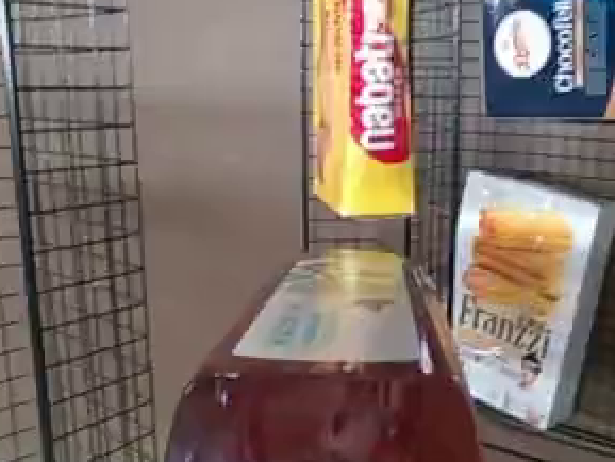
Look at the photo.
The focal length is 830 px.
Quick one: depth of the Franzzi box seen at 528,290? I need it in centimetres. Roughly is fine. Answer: 53cm
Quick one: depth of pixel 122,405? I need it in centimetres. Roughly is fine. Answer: 97cm
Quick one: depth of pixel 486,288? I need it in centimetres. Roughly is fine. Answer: 56cm
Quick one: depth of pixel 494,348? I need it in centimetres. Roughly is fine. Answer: 56cm
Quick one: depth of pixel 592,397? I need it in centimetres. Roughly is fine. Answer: 57cm
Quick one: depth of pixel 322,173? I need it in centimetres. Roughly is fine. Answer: 45cm
